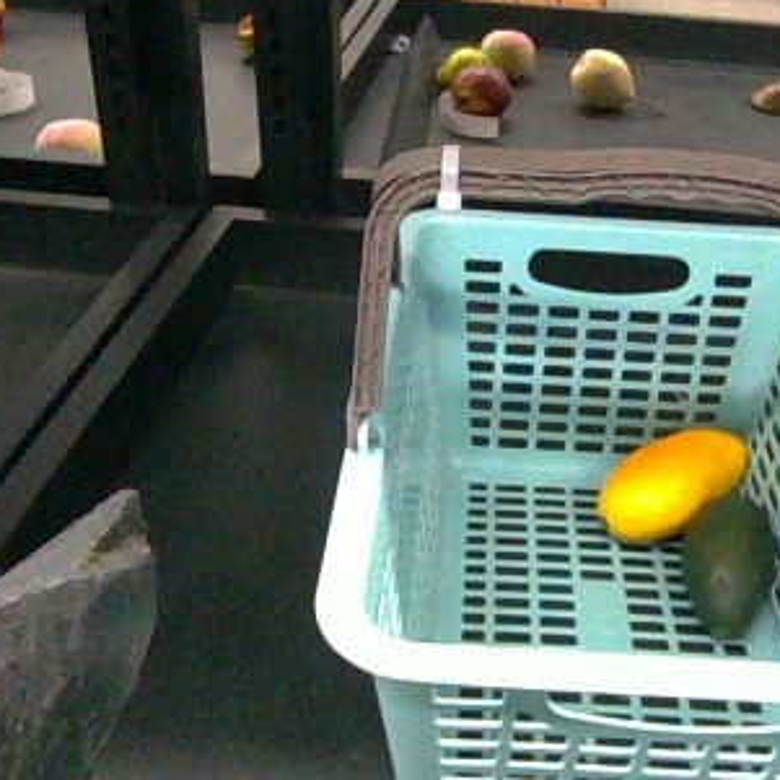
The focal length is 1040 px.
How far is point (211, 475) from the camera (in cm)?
73.3
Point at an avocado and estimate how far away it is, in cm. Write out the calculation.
Location: (726, 542)
Endpoints: (709, 507), (752, 621)
Apparent size = √((752 − 709)² + (621 − 507)²) = 122 px
Actual size ≈ 7.3 cm
Distance = focal length × actual size / apparent size = 1040 × 7.3 / 122 = 62.2 cm
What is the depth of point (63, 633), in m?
0.084
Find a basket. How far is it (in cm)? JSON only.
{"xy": [576, 732], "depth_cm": 39.2}
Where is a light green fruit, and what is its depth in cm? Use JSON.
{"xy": [467, 55], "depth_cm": 145.7}
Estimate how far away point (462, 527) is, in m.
0.692
